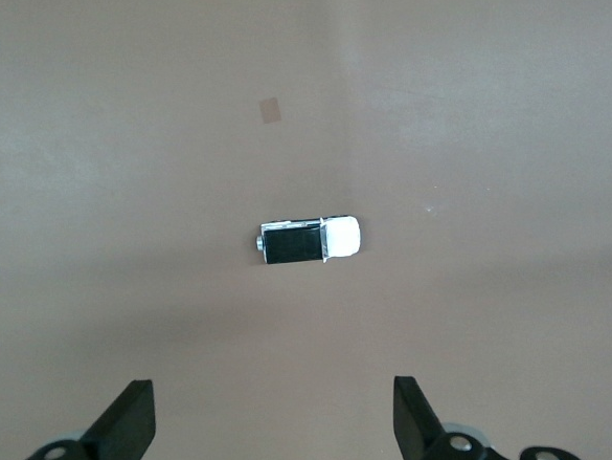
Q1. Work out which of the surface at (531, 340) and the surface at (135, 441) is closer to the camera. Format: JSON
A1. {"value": "surface at (135, 441)"}

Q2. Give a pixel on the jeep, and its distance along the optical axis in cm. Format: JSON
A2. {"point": [309, 241], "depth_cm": 50}

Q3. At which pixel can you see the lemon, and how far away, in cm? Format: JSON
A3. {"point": null, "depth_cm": null}

